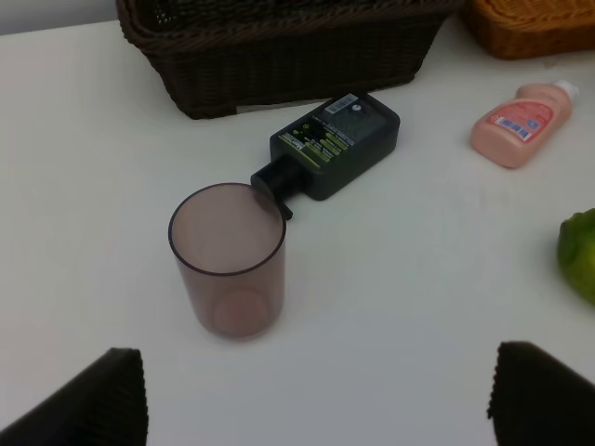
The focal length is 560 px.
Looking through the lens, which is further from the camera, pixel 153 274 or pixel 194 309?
pixel 153 274

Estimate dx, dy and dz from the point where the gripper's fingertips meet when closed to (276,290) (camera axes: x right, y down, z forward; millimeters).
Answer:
(-20, 11, 242)

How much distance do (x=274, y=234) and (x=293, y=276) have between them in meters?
0.085

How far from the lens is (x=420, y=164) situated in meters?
0.501

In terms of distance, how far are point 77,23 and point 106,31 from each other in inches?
2.44

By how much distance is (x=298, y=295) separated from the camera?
16.42 inches

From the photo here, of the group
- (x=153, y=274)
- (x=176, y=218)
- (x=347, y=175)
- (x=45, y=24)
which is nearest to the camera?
(x=176, y=218)

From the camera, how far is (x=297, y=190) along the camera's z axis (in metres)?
0.470

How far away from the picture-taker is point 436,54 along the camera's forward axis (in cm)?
60.0

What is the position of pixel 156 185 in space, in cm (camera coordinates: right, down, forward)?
(-12.5, -3.6, 48.4)

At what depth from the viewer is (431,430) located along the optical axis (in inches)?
13.99

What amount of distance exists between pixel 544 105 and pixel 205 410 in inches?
14.72

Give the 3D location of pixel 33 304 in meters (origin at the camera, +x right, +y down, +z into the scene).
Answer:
(-0.194, 0.056, 0.410)

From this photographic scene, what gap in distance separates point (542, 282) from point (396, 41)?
243mm

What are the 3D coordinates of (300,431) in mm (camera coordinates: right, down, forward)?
(-1, 128, 354)

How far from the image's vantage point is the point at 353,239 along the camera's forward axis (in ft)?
1.473

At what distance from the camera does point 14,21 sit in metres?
0.635

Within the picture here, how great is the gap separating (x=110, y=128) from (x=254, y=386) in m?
0.288

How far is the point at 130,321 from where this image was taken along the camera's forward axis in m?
0.402

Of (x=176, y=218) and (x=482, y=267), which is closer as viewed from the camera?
(x=176, y=218)

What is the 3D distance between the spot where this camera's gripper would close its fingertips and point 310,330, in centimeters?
27.8

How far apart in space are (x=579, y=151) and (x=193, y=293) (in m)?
0.372

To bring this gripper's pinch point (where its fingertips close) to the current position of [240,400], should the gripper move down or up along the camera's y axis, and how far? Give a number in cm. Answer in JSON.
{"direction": "down", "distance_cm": 8.2}

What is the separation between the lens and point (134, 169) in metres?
0.494

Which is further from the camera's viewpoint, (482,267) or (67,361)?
(482,267)

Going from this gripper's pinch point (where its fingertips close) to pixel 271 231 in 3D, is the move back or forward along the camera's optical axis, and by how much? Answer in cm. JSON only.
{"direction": "forward", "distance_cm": 23.0}

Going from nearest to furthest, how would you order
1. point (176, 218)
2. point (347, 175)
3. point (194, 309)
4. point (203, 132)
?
point (176, 218) < point (194, 309) < point (347, 175) < point (203, 132)
